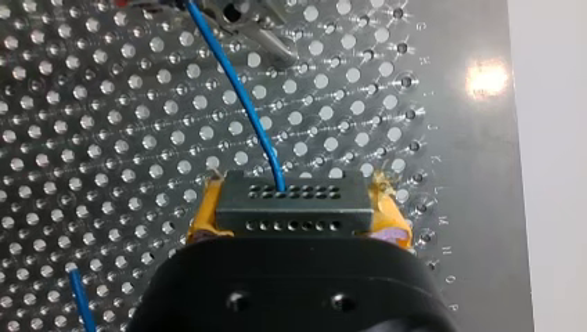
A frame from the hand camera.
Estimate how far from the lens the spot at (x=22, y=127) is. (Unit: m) 0.291 metres from the camera.
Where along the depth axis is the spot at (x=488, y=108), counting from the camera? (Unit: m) 0.252 metres, roughly.
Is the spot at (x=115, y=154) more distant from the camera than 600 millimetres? no
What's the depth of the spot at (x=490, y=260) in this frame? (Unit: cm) That's 26.9 centimetres.
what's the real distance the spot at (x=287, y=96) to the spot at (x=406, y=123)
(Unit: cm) They're about 7.7 centimetres apart.
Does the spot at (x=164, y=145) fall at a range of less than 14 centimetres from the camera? no
